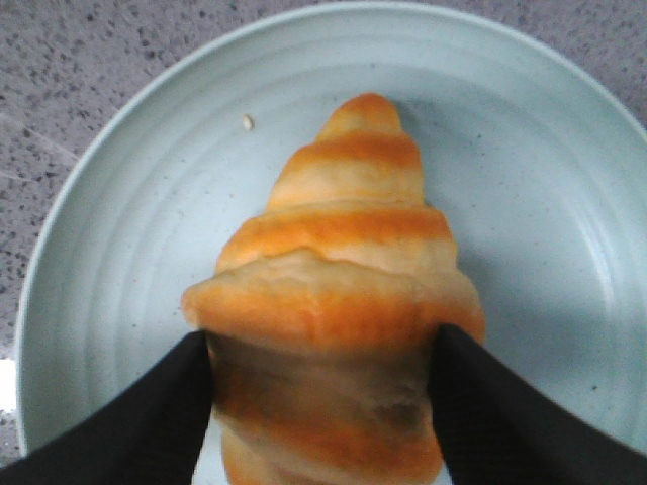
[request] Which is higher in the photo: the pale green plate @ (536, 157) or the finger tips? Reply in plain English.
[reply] In the photo, the pale green plate @ (536, 157) appears higher than the finger tips.
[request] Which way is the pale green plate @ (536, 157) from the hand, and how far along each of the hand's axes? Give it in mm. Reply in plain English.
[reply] 72 mm to the right, 35 mm up and 69 mm forward, gripper frame.
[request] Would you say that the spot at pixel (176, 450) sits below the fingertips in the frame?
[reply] Yes.
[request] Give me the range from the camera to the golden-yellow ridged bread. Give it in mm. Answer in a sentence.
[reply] It's about 115 mm away.
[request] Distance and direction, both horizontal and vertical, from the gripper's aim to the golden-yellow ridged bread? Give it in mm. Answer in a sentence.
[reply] Go 0 mm to the right and 17 mm up.
